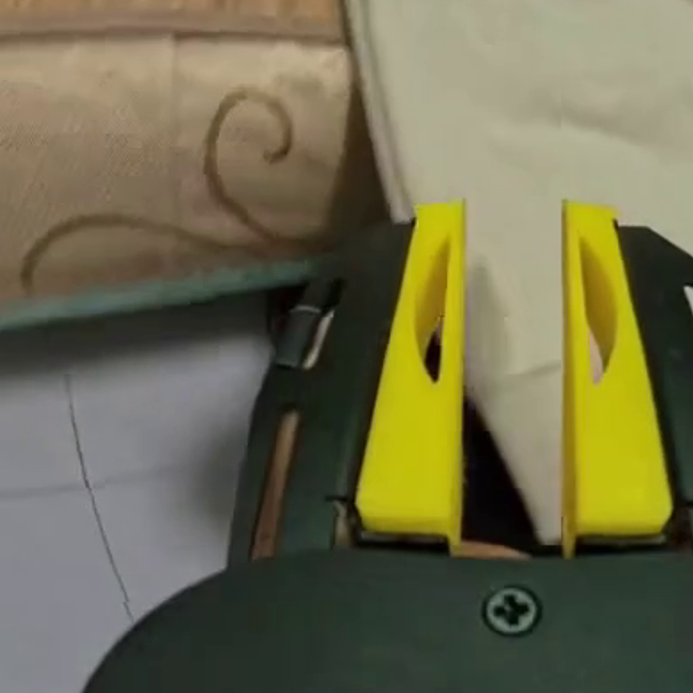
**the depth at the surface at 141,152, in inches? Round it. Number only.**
12

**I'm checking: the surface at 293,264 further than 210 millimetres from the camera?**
yep

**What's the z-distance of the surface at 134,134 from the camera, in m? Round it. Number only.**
0.29

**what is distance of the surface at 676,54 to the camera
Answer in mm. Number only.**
412

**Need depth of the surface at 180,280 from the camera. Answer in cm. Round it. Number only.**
41

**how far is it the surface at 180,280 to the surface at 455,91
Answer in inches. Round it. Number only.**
10

